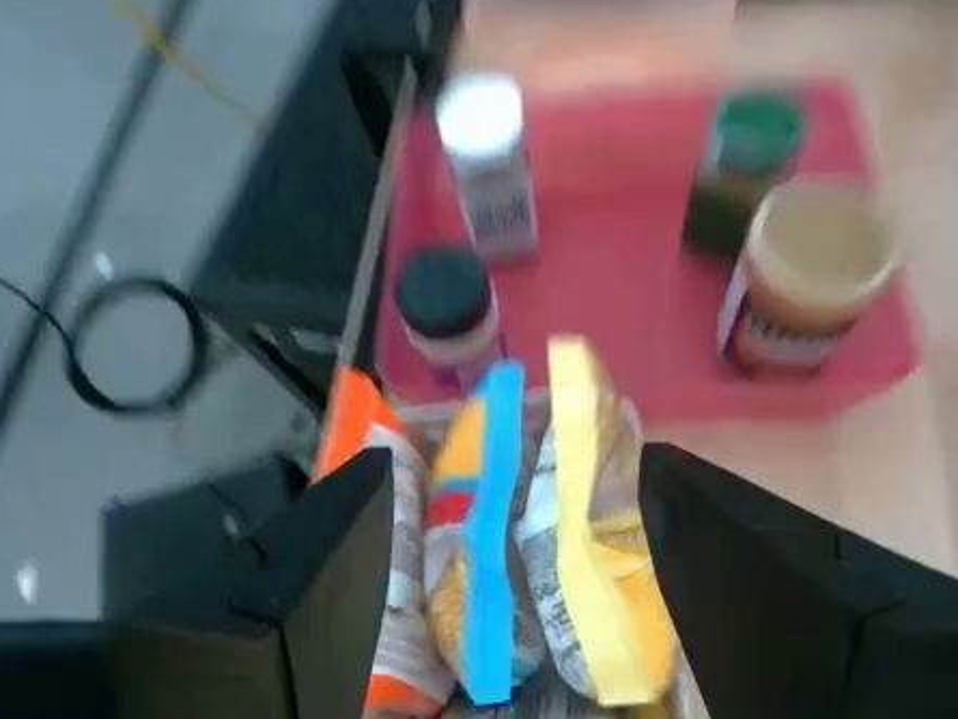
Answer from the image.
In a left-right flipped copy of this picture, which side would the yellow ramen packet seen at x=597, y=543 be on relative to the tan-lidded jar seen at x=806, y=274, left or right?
right
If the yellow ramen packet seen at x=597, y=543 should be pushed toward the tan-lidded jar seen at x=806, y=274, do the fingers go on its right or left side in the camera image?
left
